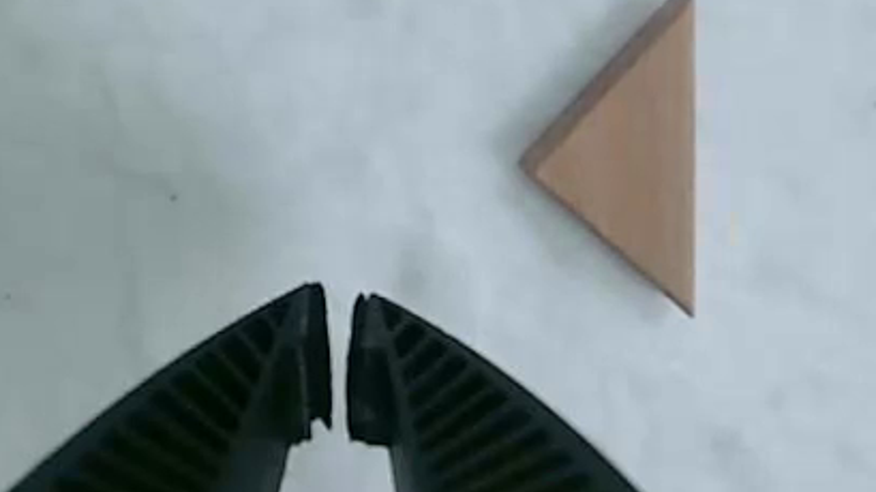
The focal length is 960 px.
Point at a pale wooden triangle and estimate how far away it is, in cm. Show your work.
Location: (632, 152)
Edge pixels: (527, 150), (695, 150)
Span in pixels = 695 - 527 = 168 px
Physical span: about 2.4 cm
Distance from the camera = focal length * physical span / span in pixels = 960 * 2.4 / 168 = 13.7 cm
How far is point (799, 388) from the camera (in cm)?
15.2
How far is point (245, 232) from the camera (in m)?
0.15
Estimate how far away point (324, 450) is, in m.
0.16
